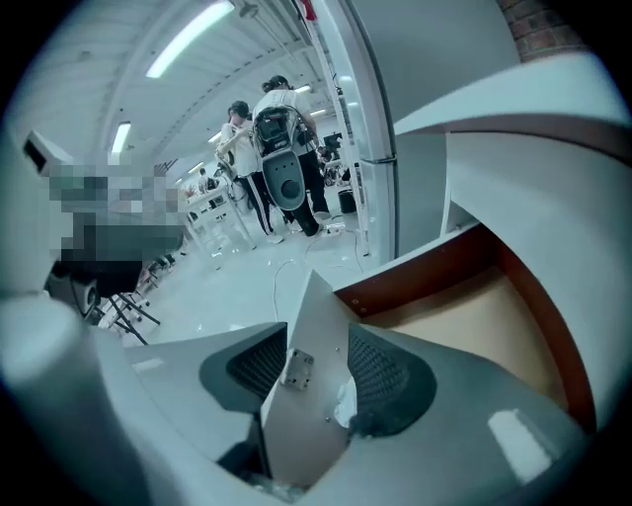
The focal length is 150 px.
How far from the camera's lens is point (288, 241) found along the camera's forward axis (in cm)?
156.9

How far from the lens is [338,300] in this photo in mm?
258

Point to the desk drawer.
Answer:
(464,315)

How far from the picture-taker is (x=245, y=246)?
180.7 centimetres

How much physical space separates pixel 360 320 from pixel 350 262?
2.542 ft

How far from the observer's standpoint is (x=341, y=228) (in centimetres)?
148.6

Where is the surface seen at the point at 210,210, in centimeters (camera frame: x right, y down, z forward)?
(-119.8, -45.4, 140.7)

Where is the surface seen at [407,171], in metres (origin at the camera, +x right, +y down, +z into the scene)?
(0.207, -0.189, 0.294)

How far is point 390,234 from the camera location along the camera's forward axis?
40.1 cm

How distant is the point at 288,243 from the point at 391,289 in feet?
4.539

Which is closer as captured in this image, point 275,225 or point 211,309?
point 211,309

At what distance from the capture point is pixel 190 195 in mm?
1432

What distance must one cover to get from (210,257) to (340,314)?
174.9cm

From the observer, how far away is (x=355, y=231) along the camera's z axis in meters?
1.360

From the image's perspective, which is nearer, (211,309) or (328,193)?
(211,309)

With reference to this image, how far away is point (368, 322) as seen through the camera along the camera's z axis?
0.903 feet

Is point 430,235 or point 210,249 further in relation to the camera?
point 210,249

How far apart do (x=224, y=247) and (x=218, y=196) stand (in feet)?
3.221
